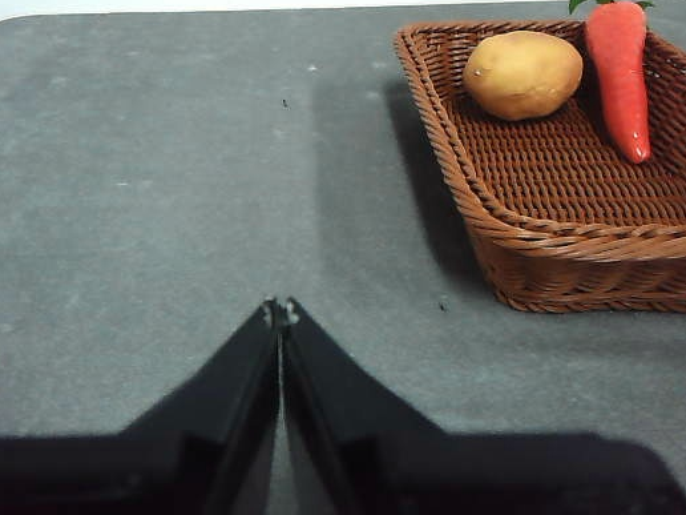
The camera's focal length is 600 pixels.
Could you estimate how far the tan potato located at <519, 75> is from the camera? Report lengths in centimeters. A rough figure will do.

40 cm.

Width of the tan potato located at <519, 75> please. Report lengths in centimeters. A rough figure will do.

8 cm.

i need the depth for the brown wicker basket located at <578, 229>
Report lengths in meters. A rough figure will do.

0.24 m.

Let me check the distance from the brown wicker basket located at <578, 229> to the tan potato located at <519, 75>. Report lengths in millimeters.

190 mm.

